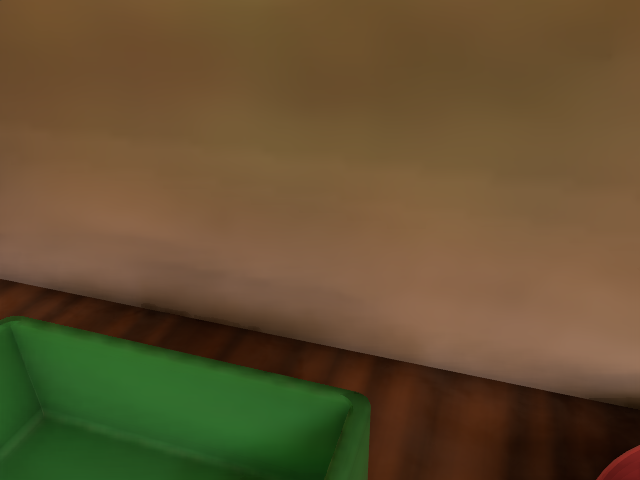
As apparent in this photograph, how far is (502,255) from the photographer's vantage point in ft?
1.324

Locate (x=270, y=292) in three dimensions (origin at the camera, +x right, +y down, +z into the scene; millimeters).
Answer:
(-46, 49, 495)

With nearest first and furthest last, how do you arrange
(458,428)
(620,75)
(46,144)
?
(620,75) → (458,428) → (46,144)

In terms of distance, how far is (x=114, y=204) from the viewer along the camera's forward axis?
1.651 feet

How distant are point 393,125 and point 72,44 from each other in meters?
0.271

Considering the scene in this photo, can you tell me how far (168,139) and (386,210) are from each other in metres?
0.193

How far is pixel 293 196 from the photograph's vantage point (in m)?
0.437

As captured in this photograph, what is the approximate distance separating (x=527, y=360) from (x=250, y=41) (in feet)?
1.103

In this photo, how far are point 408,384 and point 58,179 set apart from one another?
1.245 feet

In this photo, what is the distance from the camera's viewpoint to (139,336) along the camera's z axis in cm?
52.1

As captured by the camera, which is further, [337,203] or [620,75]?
[337,203]

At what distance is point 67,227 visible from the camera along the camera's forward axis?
53.8 cm

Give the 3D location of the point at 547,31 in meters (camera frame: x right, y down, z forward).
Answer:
(0.139, -0.127, 0.323)

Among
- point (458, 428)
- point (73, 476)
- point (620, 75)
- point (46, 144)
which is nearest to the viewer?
point (620, 75)

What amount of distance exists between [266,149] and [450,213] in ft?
0.500

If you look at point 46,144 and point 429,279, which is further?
point 46,144

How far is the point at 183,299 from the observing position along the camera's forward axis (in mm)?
536

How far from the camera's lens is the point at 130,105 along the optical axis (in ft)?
1.456

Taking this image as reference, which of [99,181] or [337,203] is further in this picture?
[99,181]

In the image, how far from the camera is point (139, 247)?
1.707 ft

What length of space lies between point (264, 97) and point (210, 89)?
0.149 ft

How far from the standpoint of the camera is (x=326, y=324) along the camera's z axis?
49.2cm

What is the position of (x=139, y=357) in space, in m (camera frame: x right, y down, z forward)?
(-0.121, 0.079, 0.356)
